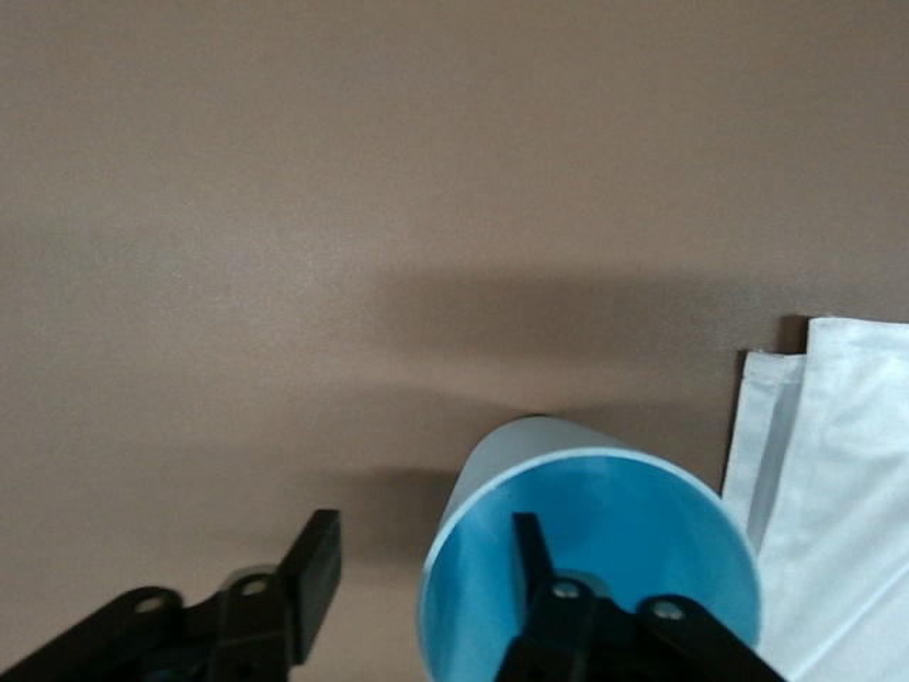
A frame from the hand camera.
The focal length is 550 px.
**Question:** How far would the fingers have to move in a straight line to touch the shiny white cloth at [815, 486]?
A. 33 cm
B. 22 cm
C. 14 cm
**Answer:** C

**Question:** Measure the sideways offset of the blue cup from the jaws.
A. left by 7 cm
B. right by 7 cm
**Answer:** B

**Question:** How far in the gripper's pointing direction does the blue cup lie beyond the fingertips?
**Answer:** 2 cm

